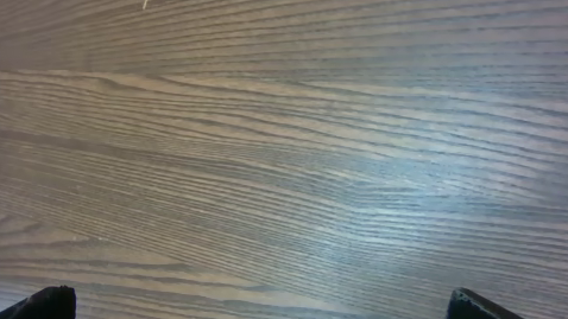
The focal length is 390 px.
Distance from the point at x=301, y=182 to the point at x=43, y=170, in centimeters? 28.2 cm.
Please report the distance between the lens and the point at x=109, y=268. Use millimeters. 343 mm.
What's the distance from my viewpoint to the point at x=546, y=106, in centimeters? 26.0 cm.
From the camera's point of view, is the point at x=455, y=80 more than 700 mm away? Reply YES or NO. NO.
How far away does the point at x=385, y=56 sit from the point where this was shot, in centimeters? 29.8 cm.
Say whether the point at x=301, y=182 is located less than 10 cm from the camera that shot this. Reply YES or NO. NO.
